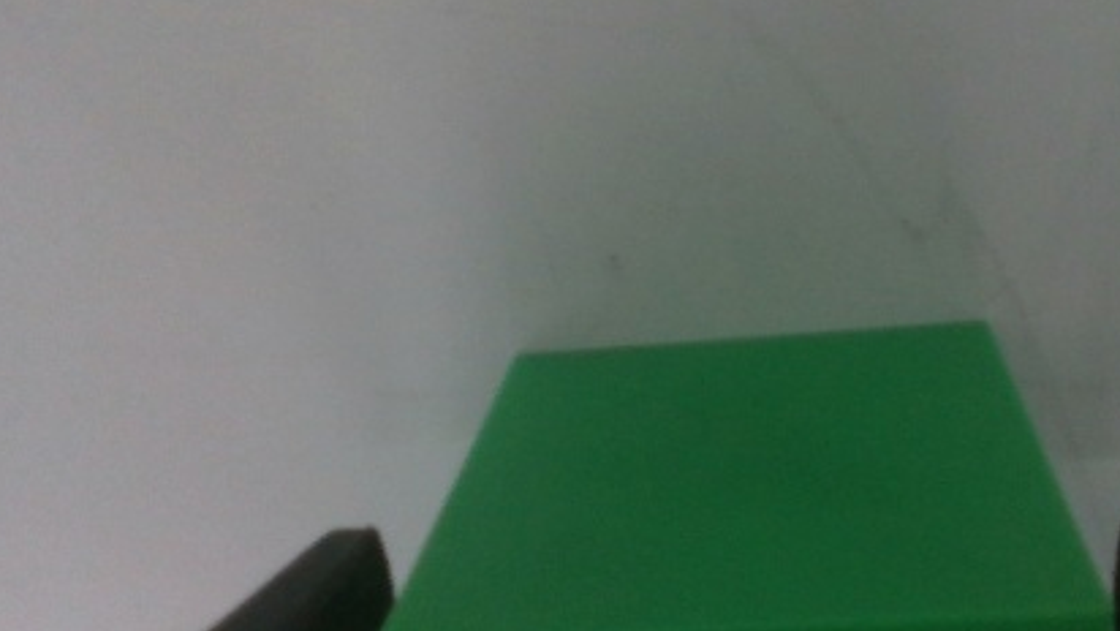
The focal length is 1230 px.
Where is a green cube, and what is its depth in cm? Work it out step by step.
Position in the image: (757, 545)
Edges: (420, 556), (1088, 556)
Span in pixels = 1088 − 420 = 668 px
Real span ≈ 5.4 cm
Depth = focal length × real span ÷ span in pixels = 1230 × 5.4 ÷ 668 = 9.9 cm
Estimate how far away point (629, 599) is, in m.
0.095
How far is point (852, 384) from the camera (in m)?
0.125
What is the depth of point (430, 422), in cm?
13.9
